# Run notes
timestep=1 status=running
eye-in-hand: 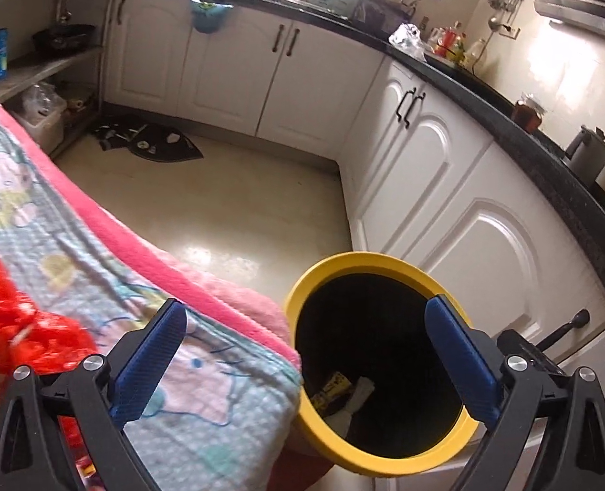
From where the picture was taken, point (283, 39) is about ninety-eight centimetres away.
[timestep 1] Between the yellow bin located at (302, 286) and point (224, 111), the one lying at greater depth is point (224, 111).
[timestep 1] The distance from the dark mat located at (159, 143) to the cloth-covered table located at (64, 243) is one hundred twenty centimetres.
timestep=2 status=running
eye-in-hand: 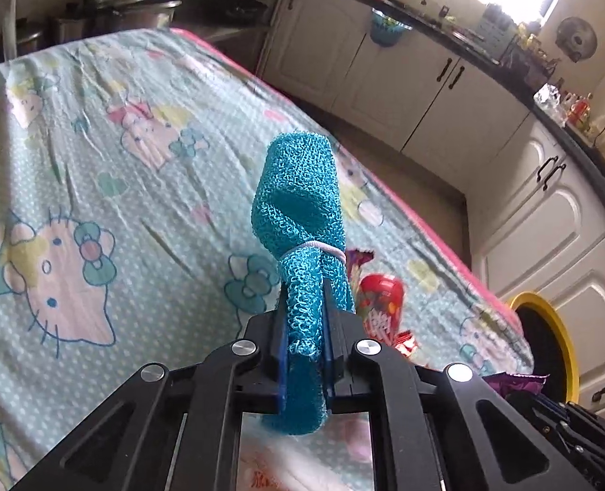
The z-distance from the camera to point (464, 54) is ninety-one centimetres.
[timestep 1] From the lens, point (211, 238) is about ninety-eight centimetres away.
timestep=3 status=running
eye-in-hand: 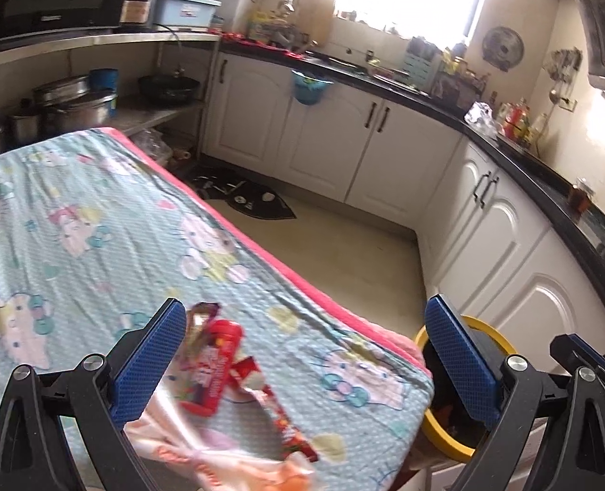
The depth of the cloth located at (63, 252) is twenty-seven centimetres.
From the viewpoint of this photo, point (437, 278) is one hundred nine centimetres away.
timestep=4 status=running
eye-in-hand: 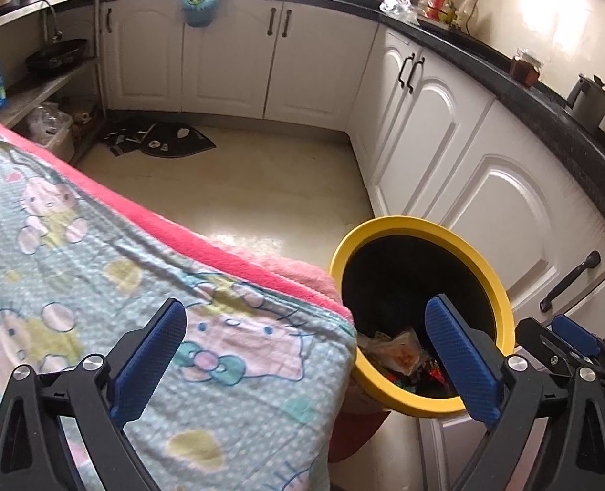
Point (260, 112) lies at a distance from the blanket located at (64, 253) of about one hundred twenty-seven centimetres.
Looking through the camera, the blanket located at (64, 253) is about twenty centimetres away.
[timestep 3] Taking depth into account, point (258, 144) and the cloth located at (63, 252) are one hundred twenty-nine centimetres apart.
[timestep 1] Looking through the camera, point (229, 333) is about nineteen centimetres away.
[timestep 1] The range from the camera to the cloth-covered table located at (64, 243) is eighteen centimetres.
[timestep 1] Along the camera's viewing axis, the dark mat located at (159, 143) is one hundred eighteen centimetres out.
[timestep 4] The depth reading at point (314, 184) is one hundred twenty-four centimetres.
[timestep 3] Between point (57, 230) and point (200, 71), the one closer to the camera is point (57, 230).
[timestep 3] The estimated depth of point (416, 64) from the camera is one hundred forty-four centimetres.
